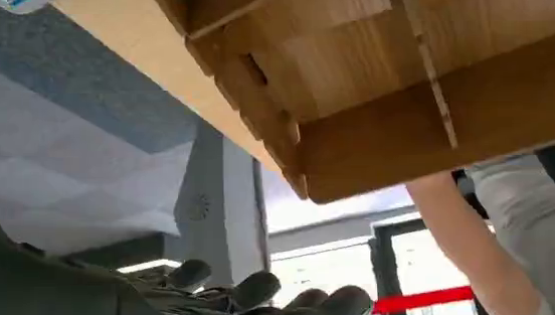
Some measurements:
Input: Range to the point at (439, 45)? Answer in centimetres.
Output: 26 cm
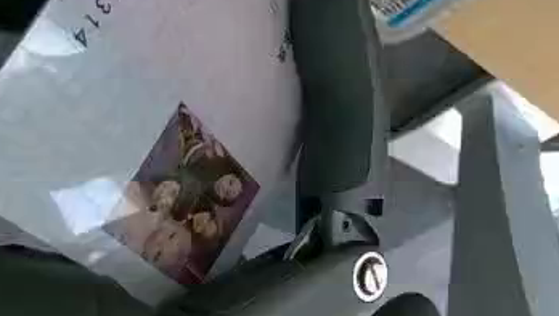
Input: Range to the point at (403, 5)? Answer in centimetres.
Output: 17 cm
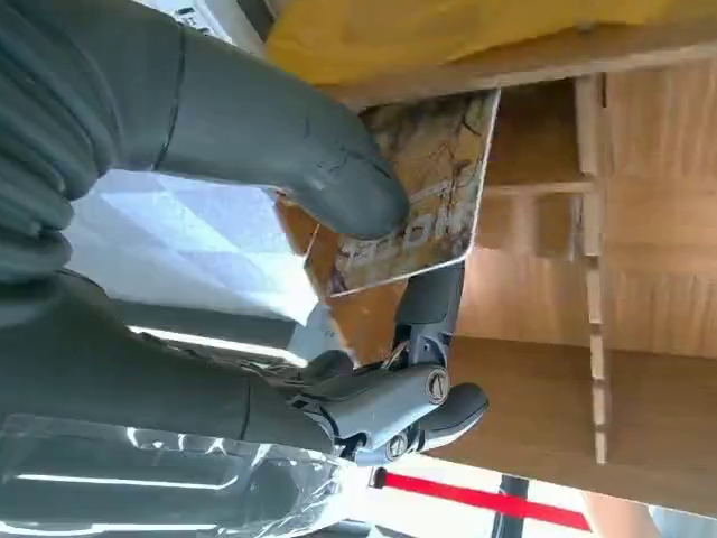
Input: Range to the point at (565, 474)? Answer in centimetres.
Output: 21 cm
